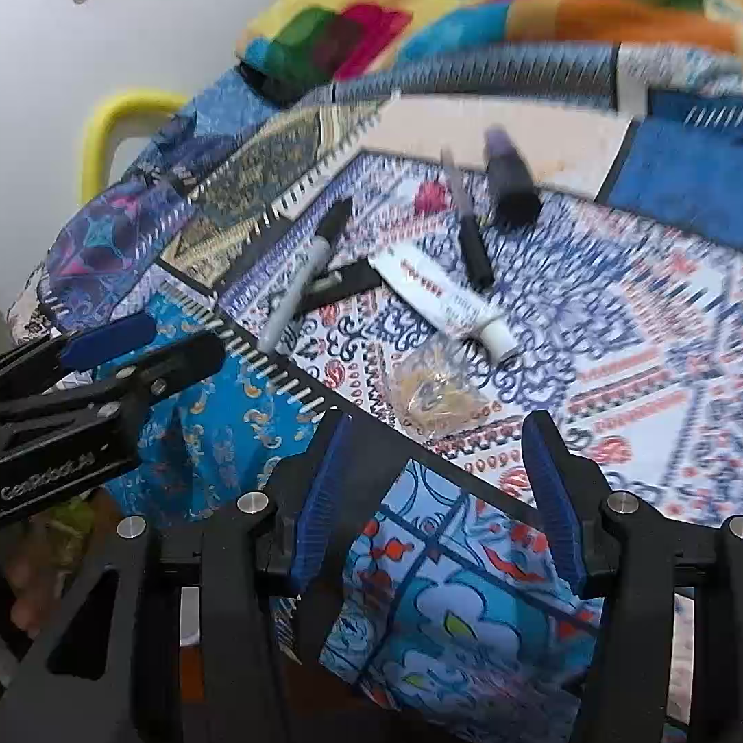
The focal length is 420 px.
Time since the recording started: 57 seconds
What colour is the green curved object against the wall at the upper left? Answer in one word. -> Yellow
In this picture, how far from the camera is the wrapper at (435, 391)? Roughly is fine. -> 0.19 m
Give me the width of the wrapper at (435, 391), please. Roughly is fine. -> 0.04 m
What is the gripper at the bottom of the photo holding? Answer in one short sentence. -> The gripper is open and isn't holding anything.
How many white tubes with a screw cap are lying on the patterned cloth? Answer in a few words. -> One white tube
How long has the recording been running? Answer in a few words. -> 57 seconds
